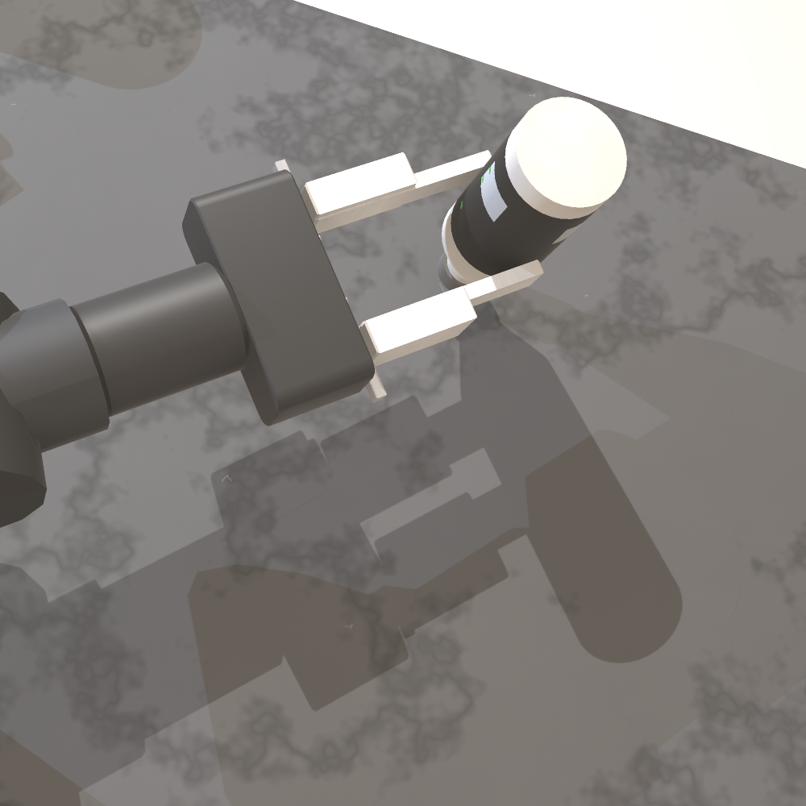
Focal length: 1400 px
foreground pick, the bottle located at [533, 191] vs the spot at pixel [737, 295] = the bottle located at [533, 191]
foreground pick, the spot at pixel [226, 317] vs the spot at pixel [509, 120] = the spot at pixel [226, 317]
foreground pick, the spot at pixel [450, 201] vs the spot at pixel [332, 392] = the spot at pixel [332, 392]
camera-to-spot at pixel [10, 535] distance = 75.4 cm
